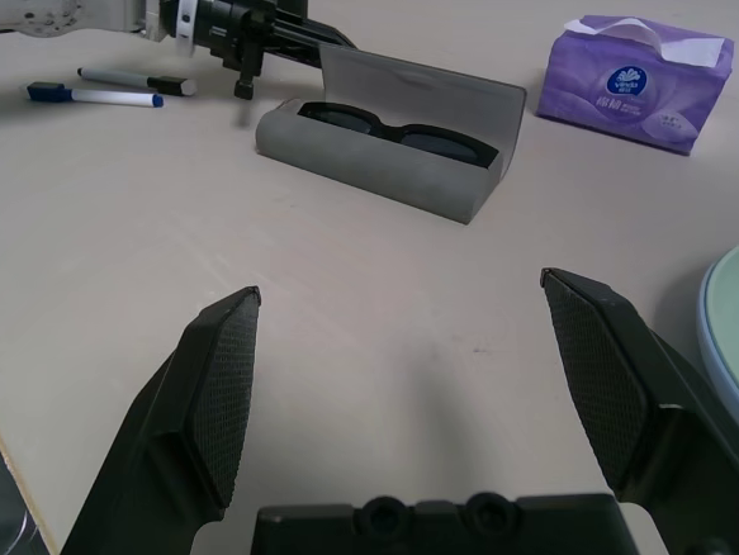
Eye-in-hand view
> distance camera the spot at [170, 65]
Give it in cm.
48.3cm
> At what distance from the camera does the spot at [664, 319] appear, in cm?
24.9cm
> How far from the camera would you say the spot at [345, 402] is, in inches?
7.9in
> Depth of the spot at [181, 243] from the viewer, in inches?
10.9in
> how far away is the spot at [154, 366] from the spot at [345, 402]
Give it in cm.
8.4cm
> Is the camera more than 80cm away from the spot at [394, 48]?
nope
